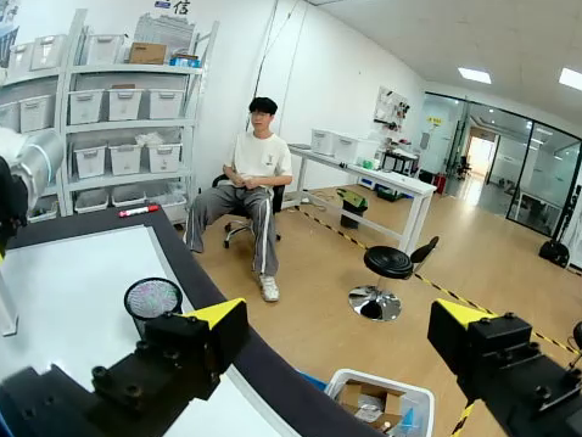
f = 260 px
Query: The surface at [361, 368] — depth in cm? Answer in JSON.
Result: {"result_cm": 115}
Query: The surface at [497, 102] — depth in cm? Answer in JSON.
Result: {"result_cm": 395}
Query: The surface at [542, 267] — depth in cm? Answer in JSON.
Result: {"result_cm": 218}
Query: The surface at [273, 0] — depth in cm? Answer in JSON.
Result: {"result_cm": 223}
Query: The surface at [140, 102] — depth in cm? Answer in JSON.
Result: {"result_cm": 149}
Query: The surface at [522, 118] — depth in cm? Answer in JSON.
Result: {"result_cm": 360}
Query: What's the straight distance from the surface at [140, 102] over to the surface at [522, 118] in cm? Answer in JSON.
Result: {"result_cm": 666}
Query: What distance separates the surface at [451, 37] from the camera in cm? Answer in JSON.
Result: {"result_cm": 241}
